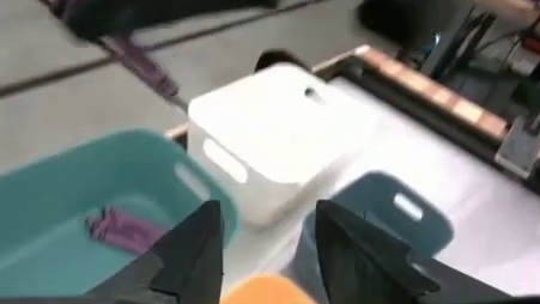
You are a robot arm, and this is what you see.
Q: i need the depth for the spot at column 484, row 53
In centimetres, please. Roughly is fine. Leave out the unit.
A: 286
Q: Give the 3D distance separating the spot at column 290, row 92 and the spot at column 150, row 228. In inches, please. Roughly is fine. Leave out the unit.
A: 10
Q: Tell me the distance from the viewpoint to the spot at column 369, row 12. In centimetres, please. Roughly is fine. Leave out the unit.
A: 15
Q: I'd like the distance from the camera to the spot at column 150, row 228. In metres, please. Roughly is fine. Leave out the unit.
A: 0.36
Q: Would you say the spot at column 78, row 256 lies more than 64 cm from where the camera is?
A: No.
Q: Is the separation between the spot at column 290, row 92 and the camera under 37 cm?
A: No.
